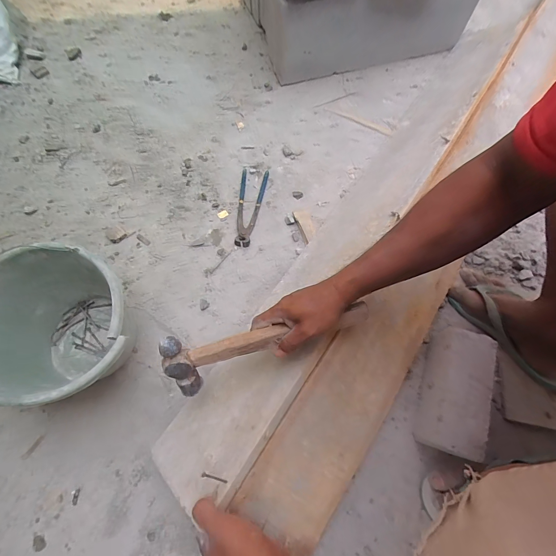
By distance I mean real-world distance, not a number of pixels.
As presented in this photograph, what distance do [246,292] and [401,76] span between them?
821 millimetres

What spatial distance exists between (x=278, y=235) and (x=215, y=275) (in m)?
0.17

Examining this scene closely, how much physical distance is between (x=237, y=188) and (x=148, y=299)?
1.099ft

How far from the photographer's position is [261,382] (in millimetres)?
483

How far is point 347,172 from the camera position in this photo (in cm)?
78.7

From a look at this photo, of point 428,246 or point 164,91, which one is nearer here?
point 428,246

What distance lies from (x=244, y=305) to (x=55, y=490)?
436 mm

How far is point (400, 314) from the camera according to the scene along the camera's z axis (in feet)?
1.84

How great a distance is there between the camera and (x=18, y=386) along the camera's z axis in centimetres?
45.9

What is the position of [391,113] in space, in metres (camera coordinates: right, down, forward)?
(0.320, -0.464, 0.881)

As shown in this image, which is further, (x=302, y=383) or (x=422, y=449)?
(x=422, y=449)

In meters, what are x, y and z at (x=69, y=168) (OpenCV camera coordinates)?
(-0.516, -0.270, 0.770)

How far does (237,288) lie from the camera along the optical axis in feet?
2.17

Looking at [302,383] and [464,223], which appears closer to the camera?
[464,223]

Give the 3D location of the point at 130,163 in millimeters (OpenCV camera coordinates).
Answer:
(-375, -290, 790)

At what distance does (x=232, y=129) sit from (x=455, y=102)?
1.847 feet

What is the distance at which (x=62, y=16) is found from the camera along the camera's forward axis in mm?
1087

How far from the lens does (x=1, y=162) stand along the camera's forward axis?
77.9cm

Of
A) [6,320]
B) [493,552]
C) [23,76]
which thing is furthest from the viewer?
[23,76]

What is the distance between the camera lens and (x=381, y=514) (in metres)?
0.51

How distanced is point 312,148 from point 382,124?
22.3cm

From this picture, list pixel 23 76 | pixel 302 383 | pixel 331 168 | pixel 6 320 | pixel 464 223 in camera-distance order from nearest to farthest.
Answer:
1. pixel 464 223
2. pixel 302 383
3. pixel 6 320
4. pixel 331 168
5. pixel 23 76

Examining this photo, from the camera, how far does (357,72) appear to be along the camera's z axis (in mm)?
934
